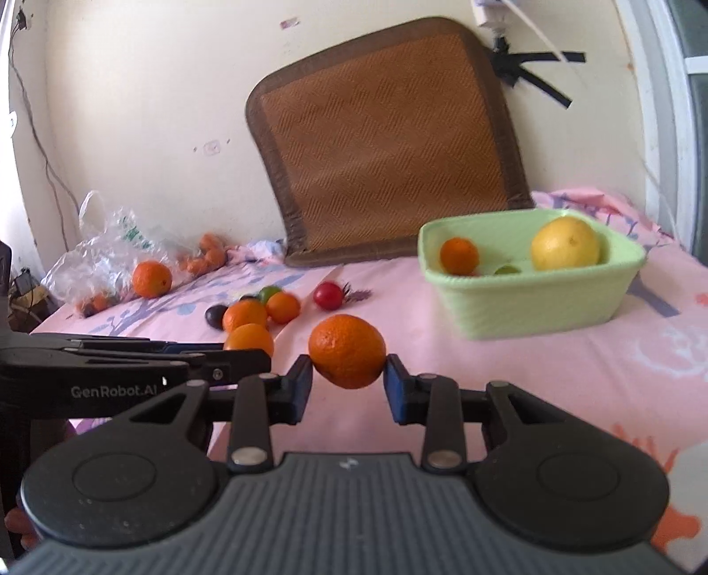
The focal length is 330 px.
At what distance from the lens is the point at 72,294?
1.485 ft

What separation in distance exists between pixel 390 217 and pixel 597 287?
34.7cm

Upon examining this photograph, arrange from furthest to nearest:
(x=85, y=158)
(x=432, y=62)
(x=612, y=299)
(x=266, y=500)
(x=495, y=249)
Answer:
(x=85, y=158) > (x=432, y=62) > (x=495, y=249) > (x=612, y=299) > (x=266, y=500)

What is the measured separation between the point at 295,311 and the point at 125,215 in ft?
1.526

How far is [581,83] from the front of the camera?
33.4cm

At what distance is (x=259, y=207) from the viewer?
1.821ft

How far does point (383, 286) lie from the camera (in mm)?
331

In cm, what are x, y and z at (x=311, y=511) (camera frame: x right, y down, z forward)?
(-0.5, 3.5, 4.2)

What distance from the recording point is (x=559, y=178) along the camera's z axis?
407 millimetres

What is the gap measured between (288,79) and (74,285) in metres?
0.526

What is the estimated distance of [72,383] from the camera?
0.260ft

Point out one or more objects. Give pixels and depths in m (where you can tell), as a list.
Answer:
- green basket [531,304]: 0.183 m
- larger orange [348,351]: 0.127 m
- pink cloth [508,376]

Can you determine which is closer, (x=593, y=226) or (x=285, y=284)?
(x=593, y=226)

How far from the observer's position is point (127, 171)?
1.910 ft

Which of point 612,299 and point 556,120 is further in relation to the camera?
point 556,120

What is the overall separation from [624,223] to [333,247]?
1.458 ft

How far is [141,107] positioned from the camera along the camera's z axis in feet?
1.679

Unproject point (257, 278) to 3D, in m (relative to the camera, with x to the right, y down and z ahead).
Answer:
(-0.123, -0.008, 0.452)
